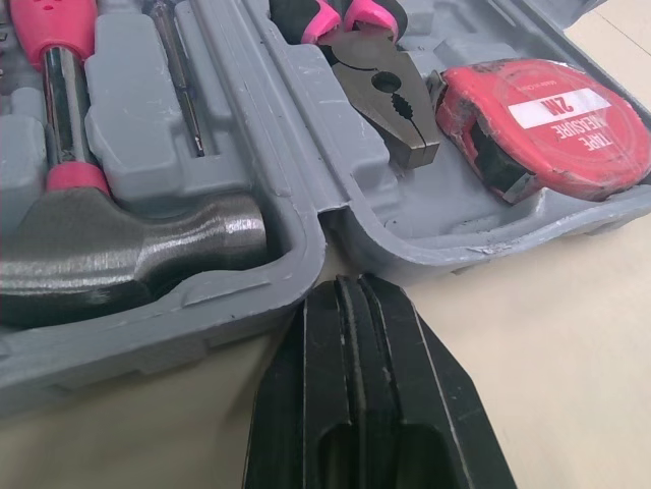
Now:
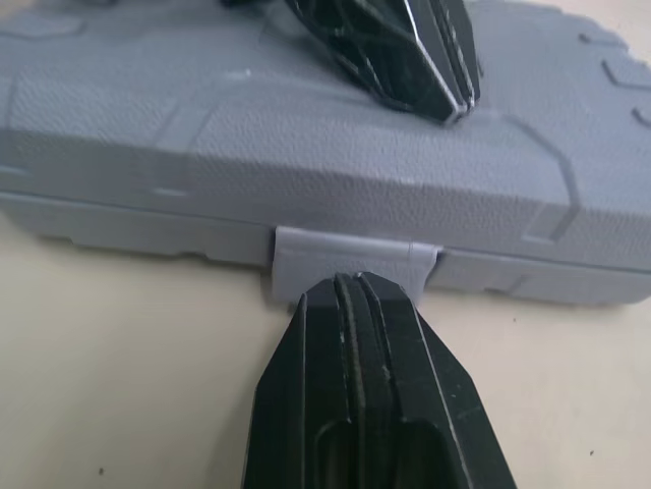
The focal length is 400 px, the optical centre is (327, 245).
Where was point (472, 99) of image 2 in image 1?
moved
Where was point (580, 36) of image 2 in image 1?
out of view
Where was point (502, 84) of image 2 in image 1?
out of view
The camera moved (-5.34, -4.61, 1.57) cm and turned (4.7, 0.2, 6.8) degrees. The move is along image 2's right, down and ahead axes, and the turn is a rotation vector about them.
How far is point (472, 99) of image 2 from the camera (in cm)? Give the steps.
Same point in image 1: it moved, so can't triangulate
Depth by eye ≈ 8.7 cm
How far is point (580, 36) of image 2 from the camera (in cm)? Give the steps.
Same point in image 1: out of view, so can't triangulate
Depth by eye ≈ 13.6 cm
